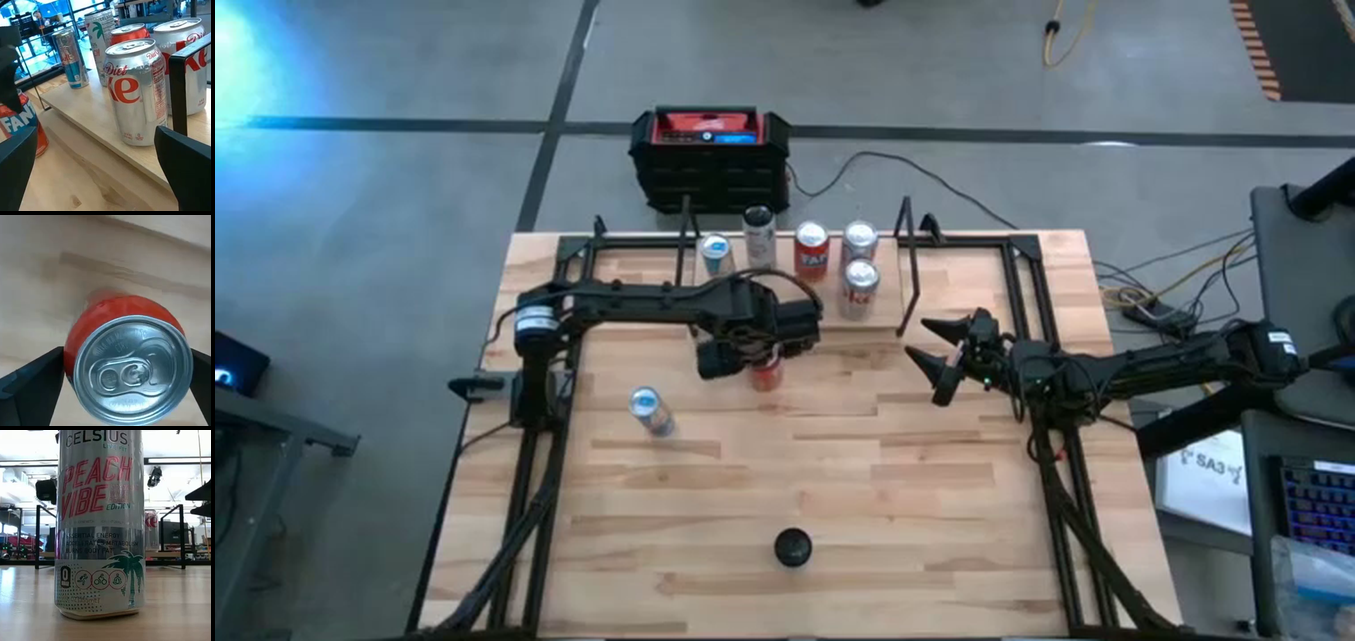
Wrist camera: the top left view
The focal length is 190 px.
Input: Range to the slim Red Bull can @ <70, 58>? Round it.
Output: Roughly 44 cm.
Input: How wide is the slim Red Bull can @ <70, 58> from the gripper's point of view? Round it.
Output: It's about 4 cm across.
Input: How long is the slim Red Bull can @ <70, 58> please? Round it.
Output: Estimated 14 cm.
